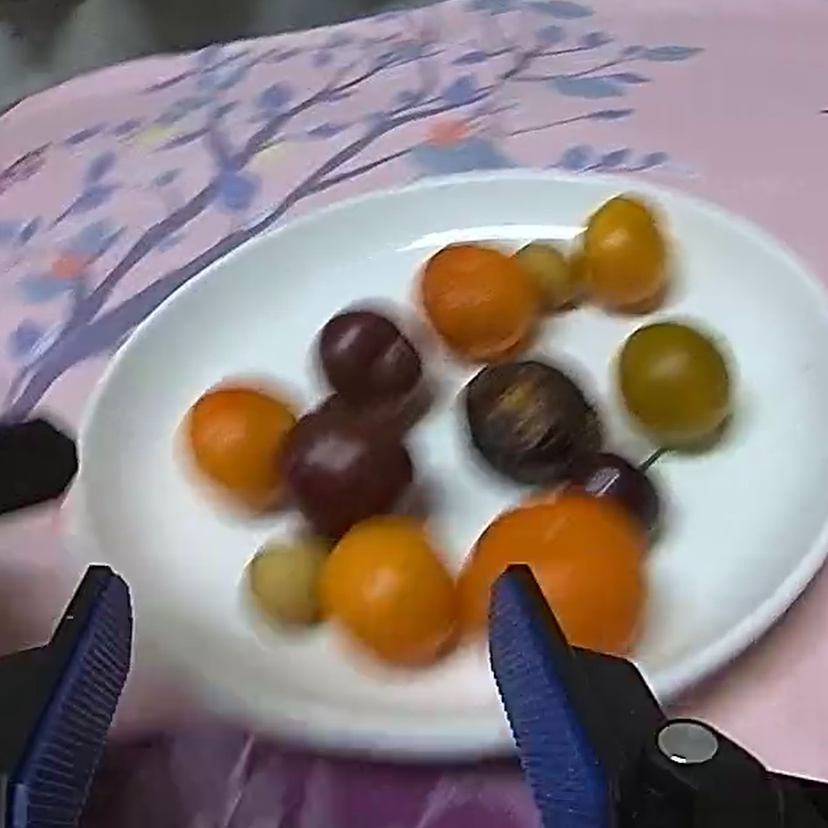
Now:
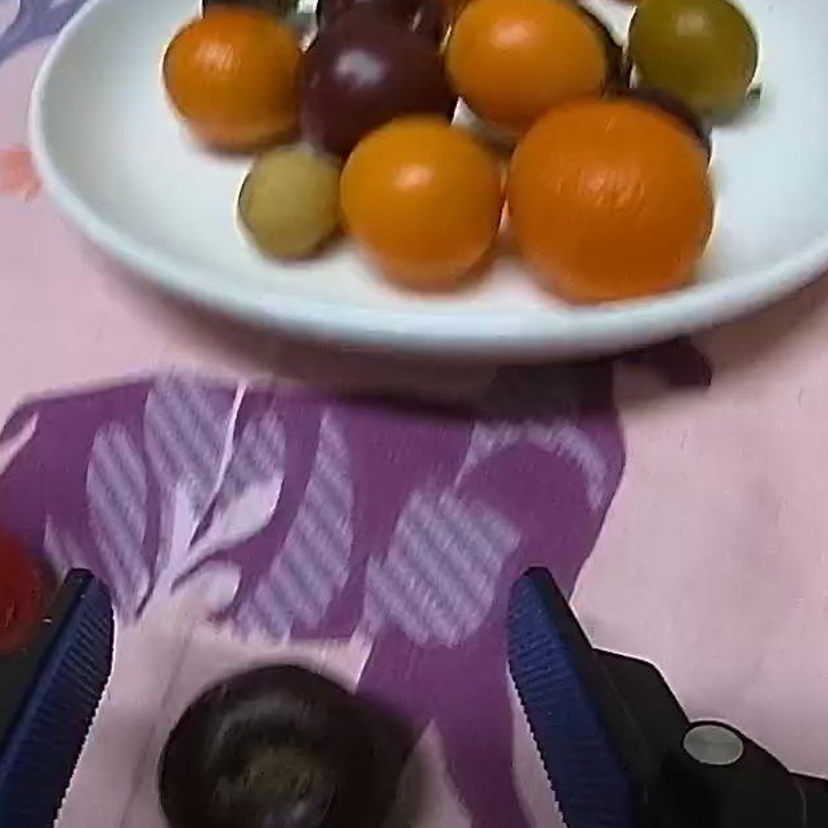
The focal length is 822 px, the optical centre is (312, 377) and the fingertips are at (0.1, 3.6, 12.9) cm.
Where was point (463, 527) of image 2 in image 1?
out of view
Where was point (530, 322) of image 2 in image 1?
[482, 715]
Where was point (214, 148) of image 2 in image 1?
[232, 505]
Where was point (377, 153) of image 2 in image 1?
[354, 556]
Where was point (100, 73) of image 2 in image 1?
[133, 426]
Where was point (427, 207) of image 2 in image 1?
[394, 613]
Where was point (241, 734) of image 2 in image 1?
out of view
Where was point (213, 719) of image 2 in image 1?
out of view
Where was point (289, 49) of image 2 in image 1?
[287, 422]
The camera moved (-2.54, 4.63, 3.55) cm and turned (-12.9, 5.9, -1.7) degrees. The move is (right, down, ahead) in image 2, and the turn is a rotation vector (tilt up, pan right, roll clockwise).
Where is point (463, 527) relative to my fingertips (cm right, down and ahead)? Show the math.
Match in image 1: out of view, so can't triangulate
Depth ≈ 15.4 cm
Right of the camera = (x − centre x) × depth ÷ focal length = (463 − 312) × 15.4 ÷ 822 = 2.8 cm
Down from the camera = (y − centre y) × depth ÷ focal length = (527 − 377) × 15.4 ÷ 822 = 2.8 cm
Offset = (right, down, depth) − fingertips = (2.8, 2.8, 15.4) − (0.1, 3.6, 12.9) = (2.7, -0.8, 2.5) cm
Would the fingertips close on that exact spot? no
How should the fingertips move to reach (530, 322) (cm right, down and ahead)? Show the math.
Match in image 1: (482, 715)
Lens distortion: too large to triangulate
Depth ≈ 13.8 cm
Right of the camera = (x − centre x) × depth ÷ focal length = (530 − 312) × 13.8 ÷ 822 = 3.7 cm
Down from the camera = (y − centre y) × depth ÷ focal length = (322 − 377) × 13.8 ÷ 822 = -0.9 cm
Offset = (right, down, depth) − fingertips = (3.7, -0.9, 13.8) − (0.1, 3.6, 12.9) = (3.6, -4.5, 0.9) cm
Would the fingertips close on that exact spot? no
